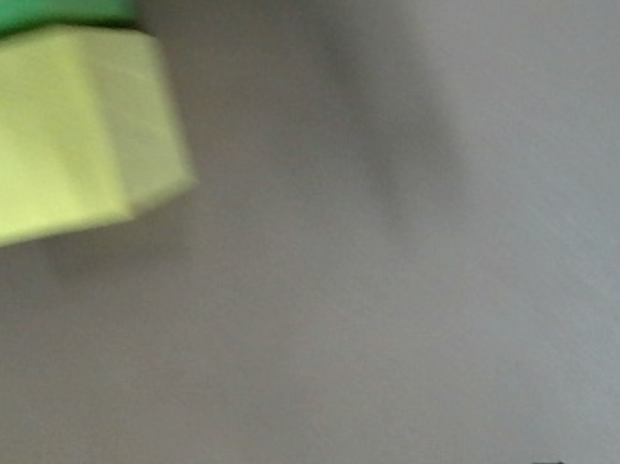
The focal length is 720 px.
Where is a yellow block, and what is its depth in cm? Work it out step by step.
Pixel: (49, 128)
Edges: (21, 34), (74, 229)
Span in pixels = sqrt((74 - 21)**2 + (229 - 34)**2) = 202 px
Actual span ~ 6.2 cm
Distance = focal length * actual span / span in pixels = 720 * 6.2 / 202 = 22.1 cm
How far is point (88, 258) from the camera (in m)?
0.301
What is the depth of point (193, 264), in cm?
29.7
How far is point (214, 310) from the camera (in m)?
0.301
